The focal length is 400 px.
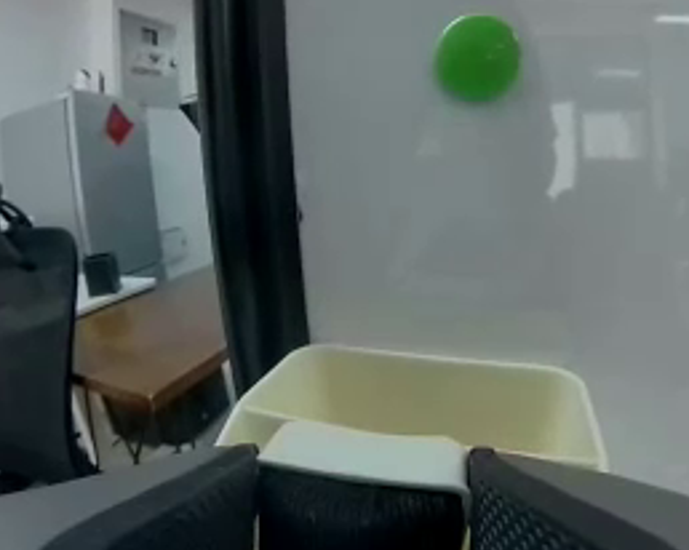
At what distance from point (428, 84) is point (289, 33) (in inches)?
3.45

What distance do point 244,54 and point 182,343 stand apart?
2.975 ft

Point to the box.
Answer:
[423, 377]

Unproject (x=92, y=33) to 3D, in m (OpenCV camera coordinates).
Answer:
(-2.009, -1.863, 2.583)

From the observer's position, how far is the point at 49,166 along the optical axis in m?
1.999

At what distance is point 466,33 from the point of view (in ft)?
0.545

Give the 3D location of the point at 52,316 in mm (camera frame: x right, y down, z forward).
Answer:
(-694, 105, 850)

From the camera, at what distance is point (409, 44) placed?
0.178 metres

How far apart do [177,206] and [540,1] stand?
3.525 m

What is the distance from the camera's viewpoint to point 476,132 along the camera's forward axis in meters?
0.181

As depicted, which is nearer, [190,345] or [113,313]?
[190,345]

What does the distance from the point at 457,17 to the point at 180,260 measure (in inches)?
137.88

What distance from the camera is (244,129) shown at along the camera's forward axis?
0.786ft

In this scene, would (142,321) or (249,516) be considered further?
(142,321)

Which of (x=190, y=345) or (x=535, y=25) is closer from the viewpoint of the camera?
(x=535, y=25)

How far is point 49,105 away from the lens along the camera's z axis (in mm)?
1892

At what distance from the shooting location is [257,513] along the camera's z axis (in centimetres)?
9.6

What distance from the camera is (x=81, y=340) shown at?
1.109m
